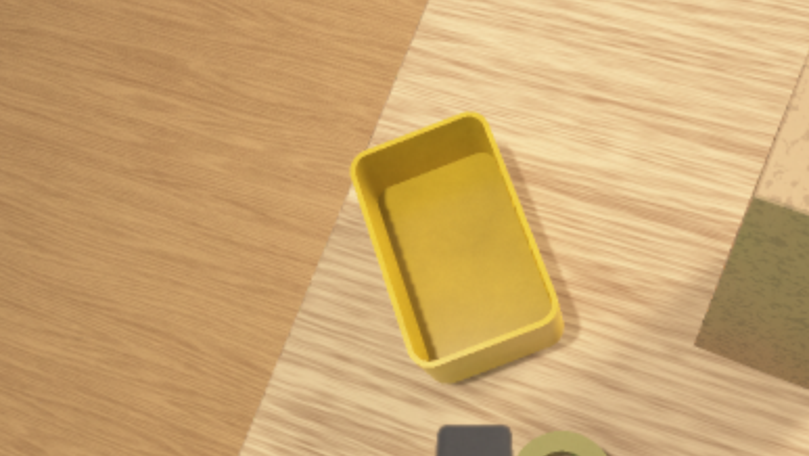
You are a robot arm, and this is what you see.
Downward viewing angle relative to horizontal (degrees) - 66 degrees
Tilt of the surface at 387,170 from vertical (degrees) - 0 degrees
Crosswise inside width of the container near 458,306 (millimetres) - 71 millimeters
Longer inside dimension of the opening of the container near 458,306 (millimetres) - 116 millimeters
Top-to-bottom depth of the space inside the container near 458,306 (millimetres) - 44 millimeters
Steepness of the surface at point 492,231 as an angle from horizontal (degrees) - 0 degrees
